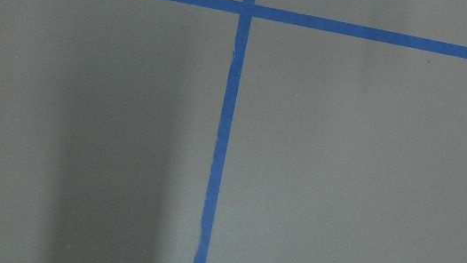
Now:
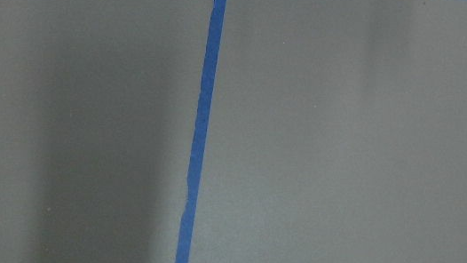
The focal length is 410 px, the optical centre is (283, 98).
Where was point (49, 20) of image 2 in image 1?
[79, 69]
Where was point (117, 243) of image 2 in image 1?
out of view
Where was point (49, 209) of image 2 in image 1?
[69, 247]
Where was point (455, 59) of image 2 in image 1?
[455, 113]
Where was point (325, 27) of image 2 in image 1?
[335, 82]
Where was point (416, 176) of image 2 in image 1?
[417, 222]
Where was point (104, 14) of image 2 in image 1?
[130, 65]
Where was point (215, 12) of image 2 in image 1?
[234, 66]
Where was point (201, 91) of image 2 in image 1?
[218, 139]
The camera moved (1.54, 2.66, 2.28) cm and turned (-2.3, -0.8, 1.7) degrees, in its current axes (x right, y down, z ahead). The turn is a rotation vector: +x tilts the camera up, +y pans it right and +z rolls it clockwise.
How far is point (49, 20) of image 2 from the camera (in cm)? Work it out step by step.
Match in image 1: (79, 69)
Lens distortion: small
Without the rotation = (79, 69) rotated by (2.3, 0.8, -1.7) degrees = (84, 59)
Parallax in y = 59 - 20 = 39 px
Pixels from centre = 59 - 98 = -39 px
Depth = (focal length * move down - pixels from centre * move ahead) / parallax = (410 * 2.66 - (-39) * 2.28) / 39 = (1090.6 - (-88.92)) / 39 = 1179.52 / 39 = 30.2 cm
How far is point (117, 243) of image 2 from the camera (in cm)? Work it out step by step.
Match in image 1: out of view, so can't triangulate
Estimated depth ~ 31.9 cm
